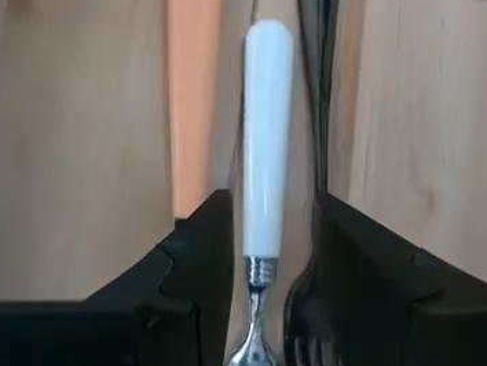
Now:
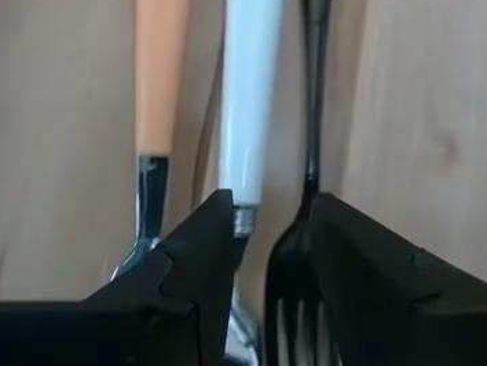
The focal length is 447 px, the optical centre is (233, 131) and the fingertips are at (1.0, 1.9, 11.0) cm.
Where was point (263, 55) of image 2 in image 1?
[279, 129]
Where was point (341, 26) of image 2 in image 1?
[340, 102]
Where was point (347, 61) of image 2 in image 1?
[345, 133]
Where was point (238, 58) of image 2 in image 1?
[255, 123]
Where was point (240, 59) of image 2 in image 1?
[256, 124]
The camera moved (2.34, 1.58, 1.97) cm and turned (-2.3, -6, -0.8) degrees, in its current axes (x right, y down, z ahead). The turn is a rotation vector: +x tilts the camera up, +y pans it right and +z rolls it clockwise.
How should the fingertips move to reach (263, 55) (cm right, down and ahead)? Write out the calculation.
In image 1: (279, 129)
Lens distortion: small
With the camera's turn undone = (279, 129) rotated by (2.3, 6, 0.8) degrees = (327, 112)
Parallax in x = 327 - 263 = 64 px
Pixels from centre = 327 - 233 = 94 px
Depth = (focal length · move right - pixels from centre · move ahead) / parallax = (447 · 2.34 - 94 · 1.97) / 64 = (1045.98 - 185.18) / 64 = 860.8 / 64 = 13.4 cm
Right of the camera = (x - centre x) · depth / focal length = (263 - 233) · 13.4 / 447 = 0.9 cm
Down from the camera = (y - centre y) · depth / focal length = (55 - 131) · 13.4 / 447 = -2.3 cm
From the fingertips = (right, down, depth) - fingertips = (0.9, -2.3, 13.4) - (1.0, 1.9, 11.0) = (-0.1, -4.2, 2.4) cm
Between the fingers? no
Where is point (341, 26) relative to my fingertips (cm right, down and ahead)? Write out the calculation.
In image 1: (340, 102)
Lens distortion: small
With the camera's turn undone = (340, 102) rotated by (2.3, 6, 0.8) degrees = (392, 85)
Parallax in y = 85 - 26 = 59 px
Pixels from centre = 85 - 131 = -46 px
Depth = (focal length · move down - pixels from centre · move ahead) / parallax = (447 · 1.58 - (-46) · 1.97) / 59 = (706.26 - (-90.62)) / 59 = 796.88 / 59 = 13.5 cm
Right of the camera = (x - centre x) · depth / focal length = (341 - 233) · 13.5 / 447 = 3.3 cm
Down from the camera = (y - centre y) · depth / focal length = (26 - 131) · 13.5 / 447 = -3.2 cm
From the fingertips = (right, down, depth) - fingertips = (3.3, -3.2, 13.5) - (1.0, 1.9, 11.0) = (2.3, -5.1, 2.5) cm
Between the fingers? no
